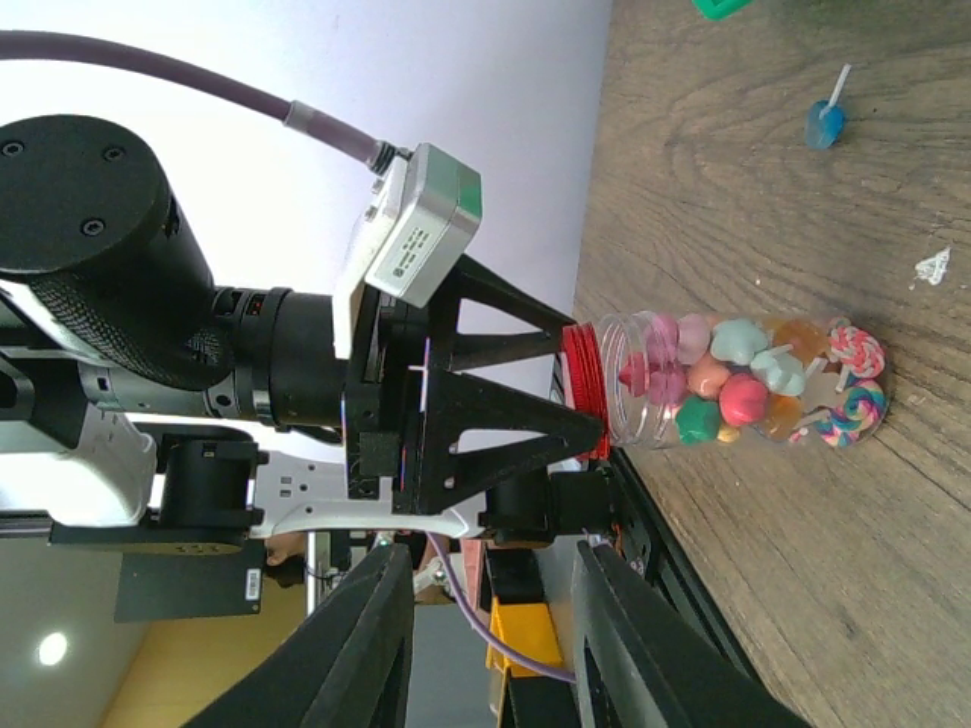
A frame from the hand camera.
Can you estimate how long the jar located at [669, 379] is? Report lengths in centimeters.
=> 14.3
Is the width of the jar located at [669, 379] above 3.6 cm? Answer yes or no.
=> Yes.
